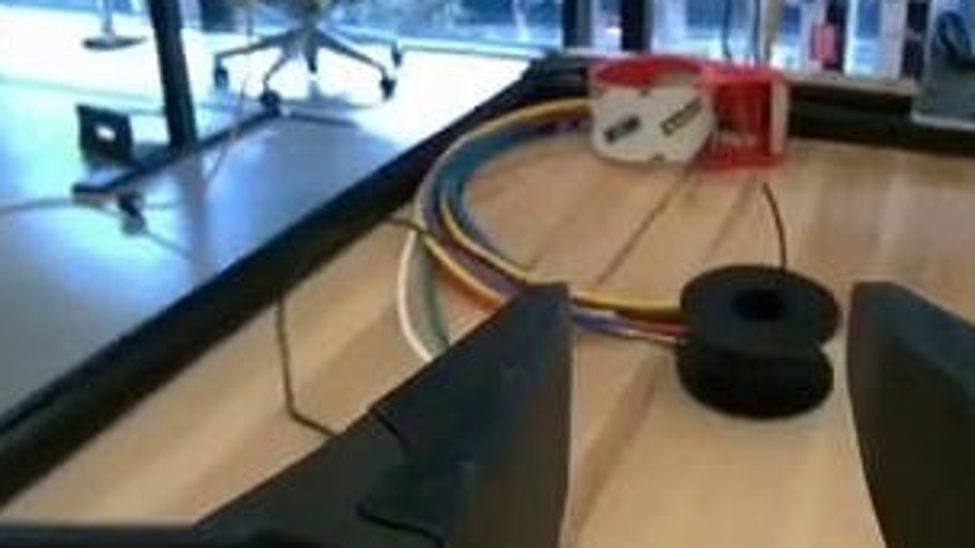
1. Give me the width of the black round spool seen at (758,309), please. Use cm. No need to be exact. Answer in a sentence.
The estimated width of the black round spool seen at (758,309) is 6 cm.
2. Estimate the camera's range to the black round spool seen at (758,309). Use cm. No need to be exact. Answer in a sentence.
From the viewpoint of this photo, the black round spool seen at (758,309) is 45 cm away.
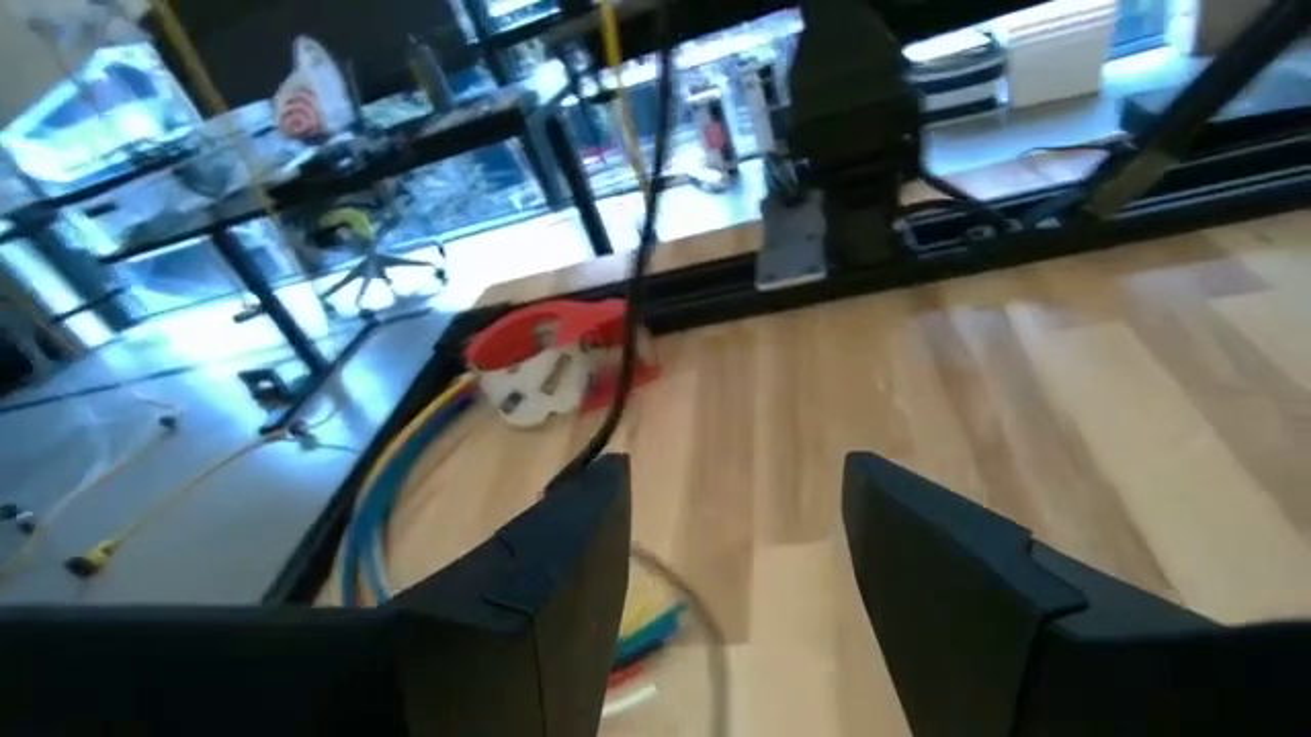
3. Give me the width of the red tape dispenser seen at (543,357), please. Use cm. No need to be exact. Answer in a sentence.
The estimated width of the red tape dispenser seen at (543,357) is 10 cm.
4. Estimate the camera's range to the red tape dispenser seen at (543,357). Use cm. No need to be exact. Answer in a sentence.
From the viewpoint of this photo, the red tape dispenser seen at (543,357) is 45 cm away.
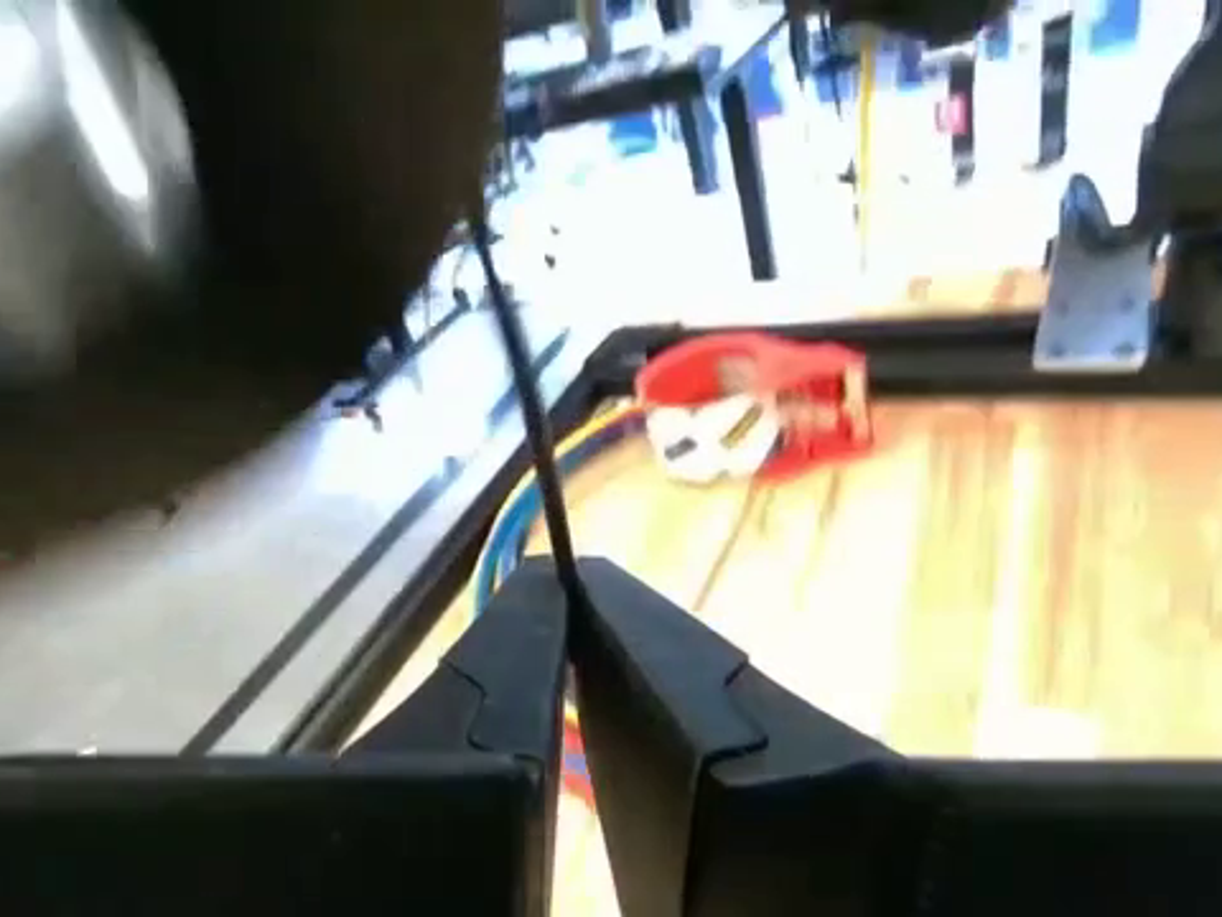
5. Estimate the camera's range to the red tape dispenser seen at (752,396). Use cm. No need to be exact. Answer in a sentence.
From the viewpoint of this photo, the red tape dispenser seen at (752,396) is 47 cm away.
